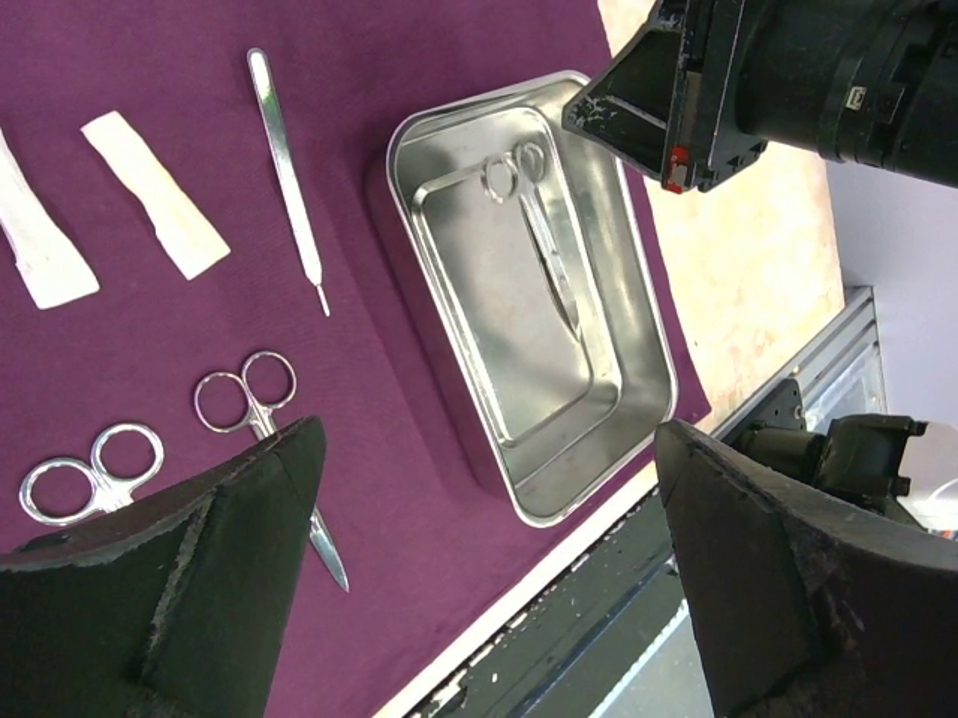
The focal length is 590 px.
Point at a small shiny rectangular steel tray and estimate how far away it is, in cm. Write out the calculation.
Location: (514, 205)
Endpoints: (473, 99), (588, 494)
Apparent span = sqrt((588 - 473)**2 + (494 - 99)**2) = 411 px
Physical span ~ 24.2 cm
Depth = focal length * physical span / apparent span = 590 * 24.2 / 411 = 34.7 cm
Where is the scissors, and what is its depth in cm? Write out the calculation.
Location: (258, 418)
Endpoints: (202, 422), (296, 378)
Apparent span = sqrt((296 - 202)**2 + (422 - 378)**2) = 104 px
Physical span ~ 4.7 cm
Depth = focal length * physical span / apparent span = 590 * 4.7 / 104 = 26.7 cm
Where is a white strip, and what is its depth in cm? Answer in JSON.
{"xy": [195, 246], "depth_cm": 26.2}
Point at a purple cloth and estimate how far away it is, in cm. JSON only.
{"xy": [434, 549], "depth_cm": 35.2}
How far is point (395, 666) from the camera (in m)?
0.340
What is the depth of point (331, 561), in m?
0.312
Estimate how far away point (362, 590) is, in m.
0.325
